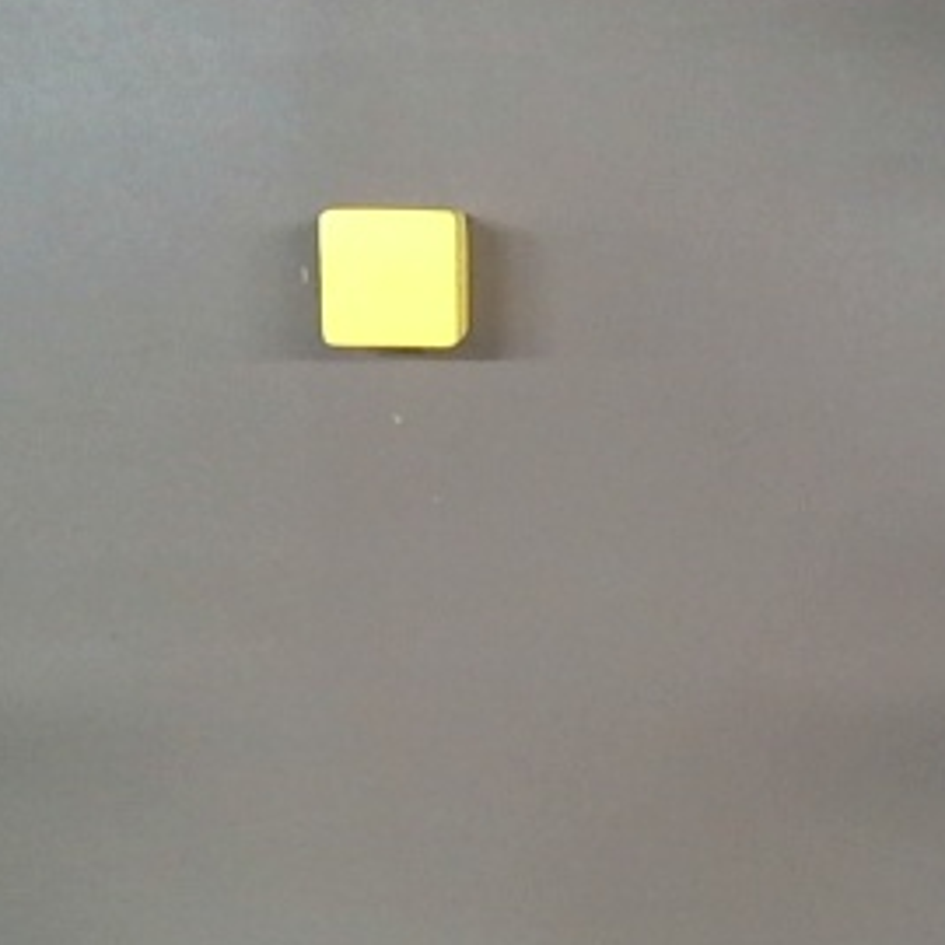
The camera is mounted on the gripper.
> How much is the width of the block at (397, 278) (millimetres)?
58 mm.
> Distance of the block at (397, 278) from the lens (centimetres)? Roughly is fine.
50 cm.
